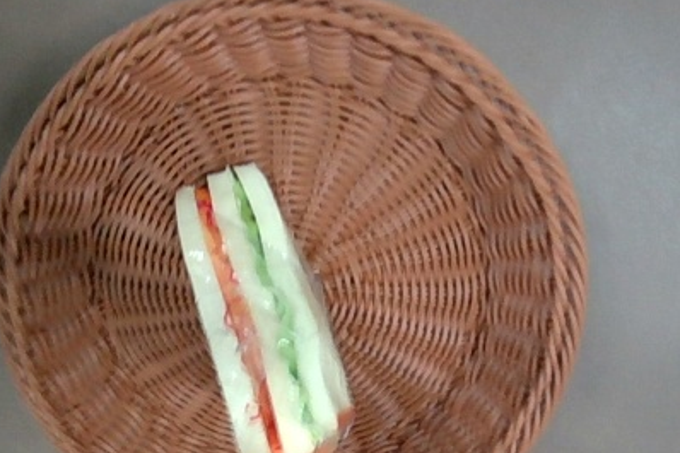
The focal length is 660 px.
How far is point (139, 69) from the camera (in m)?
0.303
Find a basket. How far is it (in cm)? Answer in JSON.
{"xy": [472, 205], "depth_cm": 34.9}
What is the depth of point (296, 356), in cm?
27.9
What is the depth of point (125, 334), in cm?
37.9
